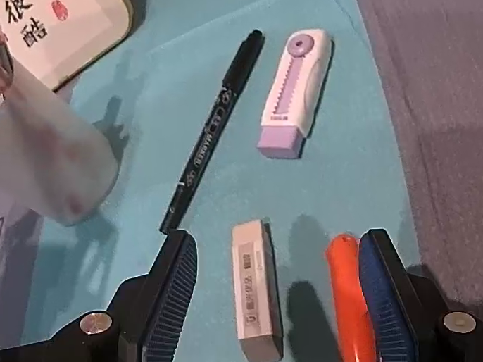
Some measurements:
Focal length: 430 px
If this photo were rotated 90 degrees clockwise, would the purple-white correction tape end up above or below the cup? Answer: below
From the camera's viewpoint, would 'go left of the white eraser' be a good hint for finding the cup? Answer: yes
